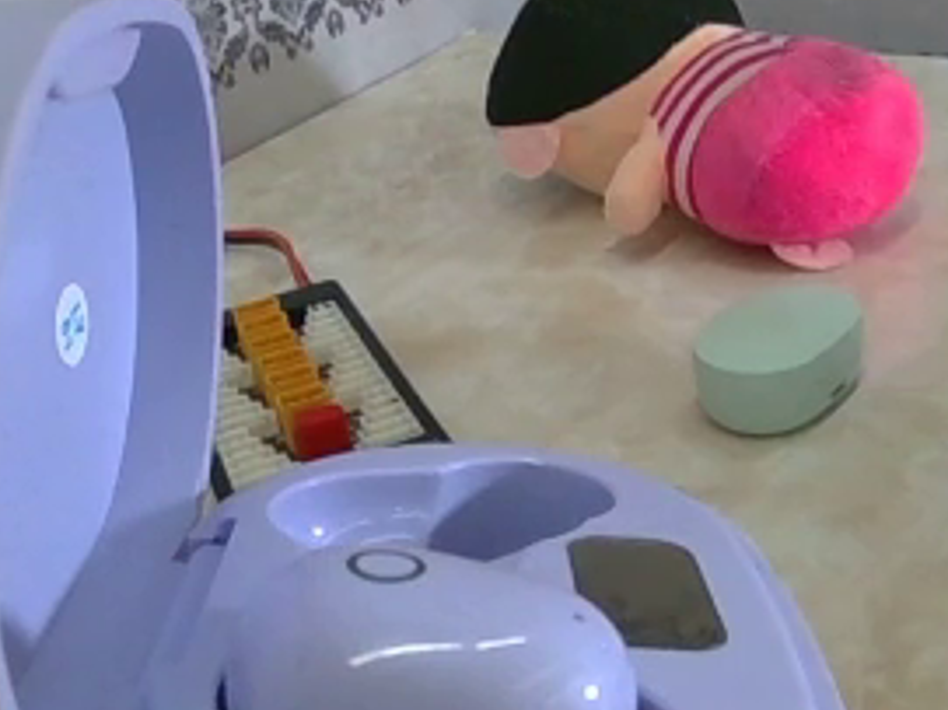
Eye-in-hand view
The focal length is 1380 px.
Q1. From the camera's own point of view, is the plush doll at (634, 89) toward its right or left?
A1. Right.

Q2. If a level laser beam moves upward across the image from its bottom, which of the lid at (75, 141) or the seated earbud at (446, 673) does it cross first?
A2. The seated earbud.

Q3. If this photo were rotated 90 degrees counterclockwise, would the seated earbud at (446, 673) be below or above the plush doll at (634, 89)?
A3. Below.

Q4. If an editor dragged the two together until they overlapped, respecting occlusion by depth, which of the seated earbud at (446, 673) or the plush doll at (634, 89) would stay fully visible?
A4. The seated earbud.

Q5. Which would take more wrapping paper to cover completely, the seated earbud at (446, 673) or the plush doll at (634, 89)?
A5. The plush doll.

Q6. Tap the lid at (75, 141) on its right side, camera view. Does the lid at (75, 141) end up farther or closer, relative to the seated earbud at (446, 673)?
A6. Farther.

